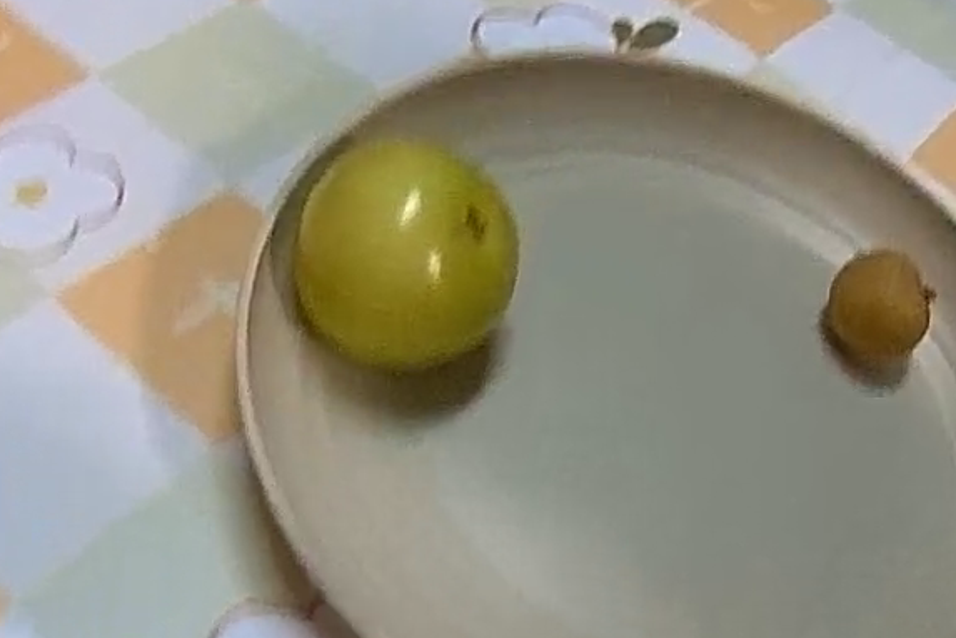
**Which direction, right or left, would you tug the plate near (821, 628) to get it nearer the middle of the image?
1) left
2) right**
1

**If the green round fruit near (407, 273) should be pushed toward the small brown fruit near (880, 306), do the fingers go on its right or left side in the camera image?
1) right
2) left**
2

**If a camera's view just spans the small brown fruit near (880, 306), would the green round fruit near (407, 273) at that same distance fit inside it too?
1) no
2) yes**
1

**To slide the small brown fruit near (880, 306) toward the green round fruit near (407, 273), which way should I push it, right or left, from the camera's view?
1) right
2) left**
2

